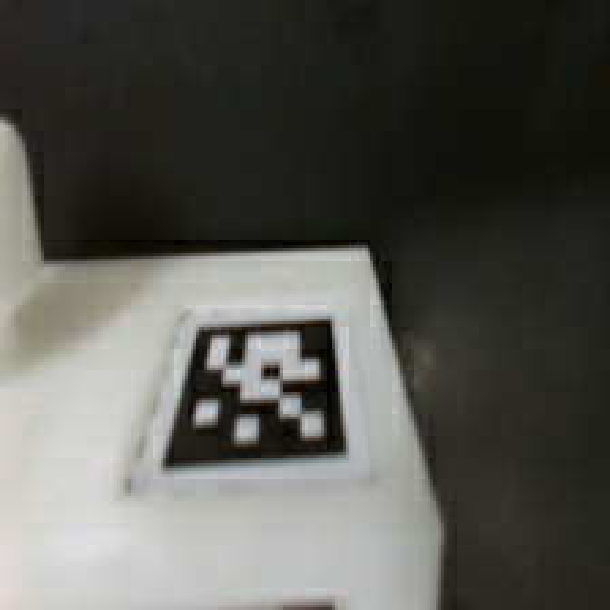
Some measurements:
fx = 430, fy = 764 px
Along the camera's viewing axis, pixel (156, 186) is 77 millimetres out.
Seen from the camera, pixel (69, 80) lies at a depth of 72 millimetres.
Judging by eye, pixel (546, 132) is 79 millimetres from the camera.
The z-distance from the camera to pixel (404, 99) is 76 millimetres.
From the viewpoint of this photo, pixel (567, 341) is 90 millimetres away.
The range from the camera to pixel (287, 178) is 78 millimetres.
